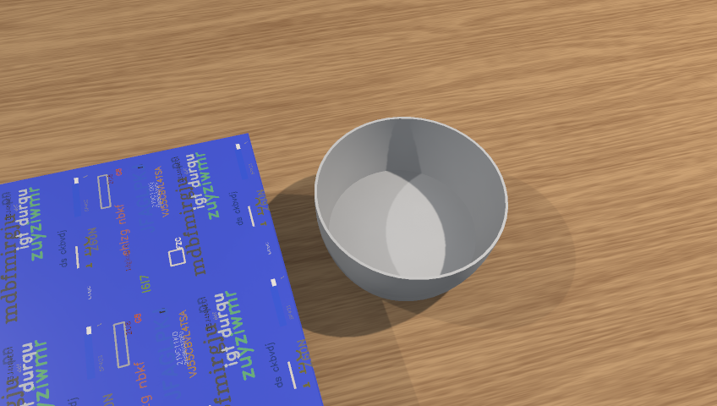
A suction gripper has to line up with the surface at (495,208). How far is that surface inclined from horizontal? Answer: 84°
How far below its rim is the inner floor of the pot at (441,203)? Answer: 5 centimeters
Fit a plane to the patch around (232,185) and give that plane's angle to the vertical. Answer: 90°
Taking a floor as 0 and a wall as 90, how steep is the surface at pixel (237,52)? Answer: 0°
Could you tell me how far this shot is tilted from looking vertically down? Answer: 32°
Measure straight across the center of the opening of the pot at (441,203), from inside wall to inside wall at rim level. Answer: 12 centimeters
